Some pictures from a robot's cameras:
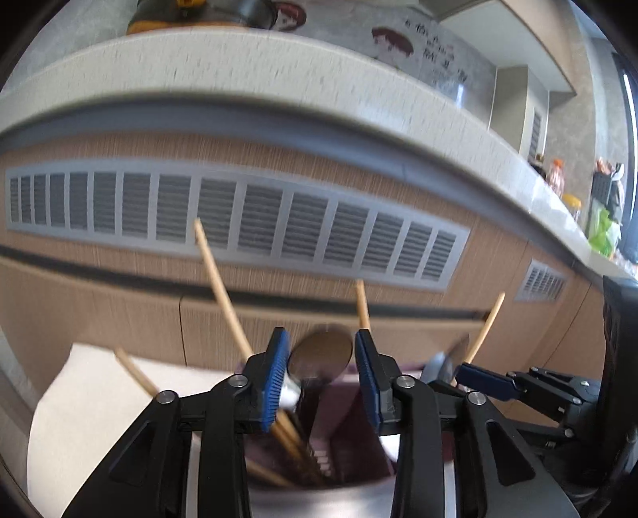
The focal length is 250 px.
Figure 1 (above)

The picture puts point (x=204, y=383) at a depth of 22.9 cm.
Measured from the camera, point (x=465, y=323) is 31.7 cm away.
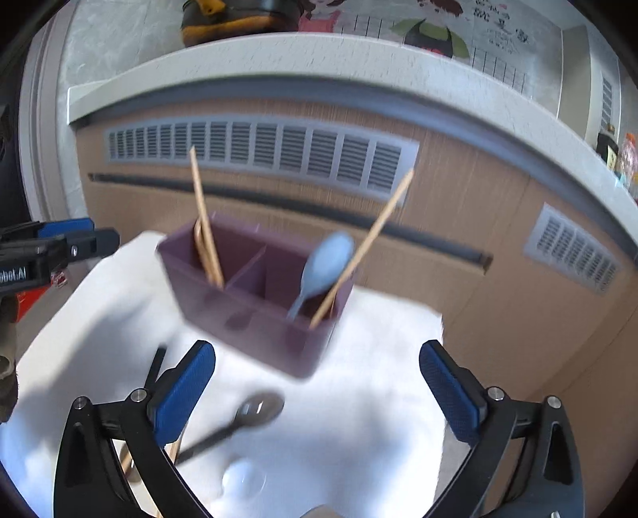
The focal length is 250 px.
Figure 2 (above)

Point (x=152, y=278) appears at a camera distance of 31.0 cm.
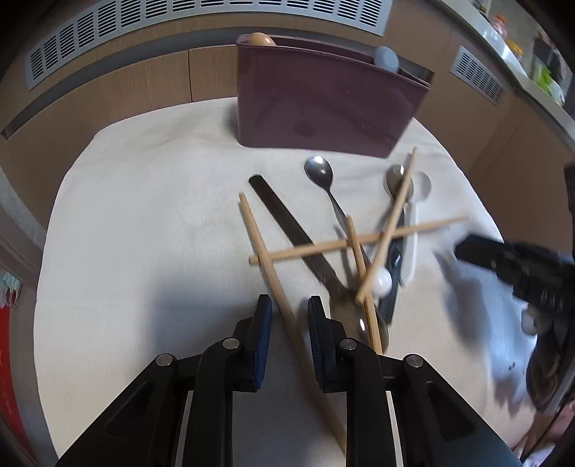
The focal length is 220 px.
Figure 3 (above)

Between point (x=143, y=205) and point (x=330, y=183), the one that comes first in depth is point (x=143, y=205).
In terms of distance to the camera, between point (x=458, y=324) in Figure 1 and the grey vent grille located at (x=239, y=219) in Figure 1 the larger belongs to point (x=458, y=324) in Figure 1.
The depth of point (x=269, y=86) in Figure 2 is 23.1 cm.
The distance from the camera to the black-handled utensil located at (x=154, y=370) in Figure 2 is 20.4 cm.
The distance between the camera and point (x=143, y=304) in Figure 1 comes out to 20.1 cm.
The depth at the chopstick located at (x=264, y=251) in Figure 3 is 14.3 cm.
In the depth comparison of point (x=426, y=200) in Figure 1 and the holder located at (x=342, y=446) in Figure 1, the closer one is the holder located at (x=342, y=446) in Figure 1.
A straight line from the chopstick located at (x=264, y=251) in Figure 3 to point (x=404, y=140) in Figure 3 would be 26.5 cm long.
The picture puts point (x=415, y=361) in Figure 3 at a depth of 6.1 cm.
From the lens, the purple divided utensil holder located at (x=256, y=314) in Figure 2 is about 18.6 cm away.
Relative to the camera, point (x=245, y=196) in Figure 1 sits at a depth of 17.9 cm.
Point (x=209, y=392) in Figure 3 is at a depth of 5.3 cm.
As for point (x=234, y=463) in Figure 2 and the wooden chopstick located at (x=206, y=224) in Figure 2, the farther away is the wooden chopstick located at (x=206, y=224) in Figure 2.
